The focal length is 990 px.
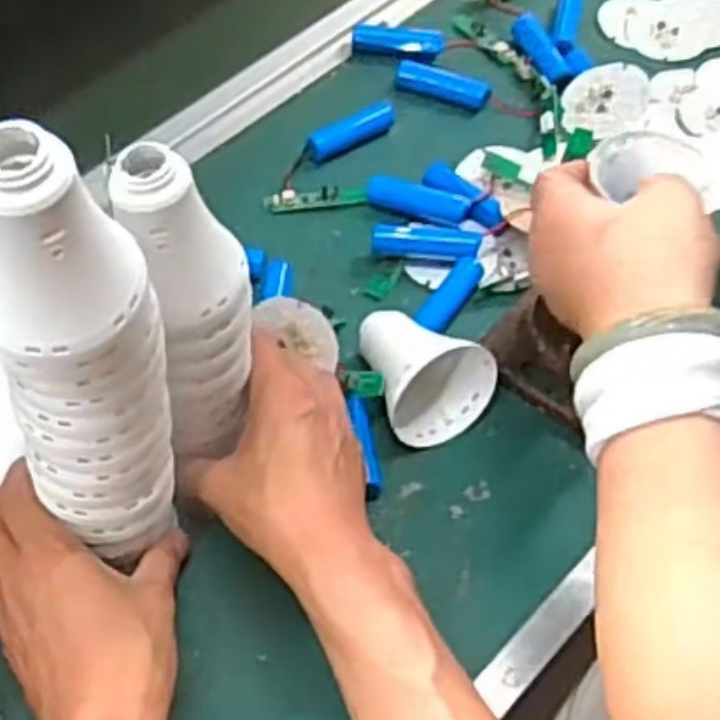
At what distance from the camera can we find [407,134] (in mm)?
724

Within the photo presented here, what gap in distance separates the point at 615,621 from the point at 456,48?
1.642 feet

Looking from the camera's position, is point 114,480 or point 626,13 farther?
point 626,13

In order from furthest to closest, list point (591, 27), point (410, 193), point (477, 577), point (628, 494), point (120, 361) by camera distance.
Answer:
point (591, 27), point (410, 193), point (477, 577), point (628, 494), point (120, 361)

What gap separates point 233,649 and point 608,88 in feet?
1.553

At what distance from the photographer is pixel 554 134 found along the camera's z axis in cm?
71.4

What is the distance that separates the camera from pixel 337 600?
0.419 meters

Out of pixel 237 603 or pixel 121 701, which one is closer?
pixel 121 701

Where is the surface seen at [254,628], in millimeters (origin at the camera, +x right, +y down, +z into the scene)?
(-54, 136, 497)

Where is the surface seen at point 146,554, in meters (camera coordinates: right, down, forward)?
(-0.105, 0.095, 0.476)

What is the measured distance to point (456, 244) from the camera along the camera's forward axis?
2.103ft

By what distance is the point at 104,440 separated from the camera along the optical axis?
0.407 meters

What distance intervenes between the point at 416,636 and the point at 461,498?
0.159m

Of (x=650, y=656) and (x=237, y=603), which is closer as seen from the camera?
(x=650, y=656)

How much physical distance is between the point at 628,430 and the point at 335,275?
0.273 meters

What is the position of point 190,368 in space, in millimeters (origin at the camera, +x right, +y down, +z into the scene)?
(-79, 4, 456)

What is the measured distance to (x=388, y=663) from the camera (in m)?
0.400

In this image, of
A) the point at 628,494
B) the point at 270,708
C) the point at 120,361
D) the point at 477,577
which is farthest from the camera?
the point at 477,577

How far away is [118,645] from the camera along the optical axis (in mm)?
409

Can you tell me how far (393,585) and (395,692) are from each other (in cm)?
4.7

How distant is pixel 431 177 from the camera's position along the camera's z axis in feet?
2.175

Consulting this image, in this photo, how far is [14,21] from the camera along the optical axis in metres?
0.745

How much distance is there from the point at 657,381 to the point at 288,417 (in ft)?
0.549
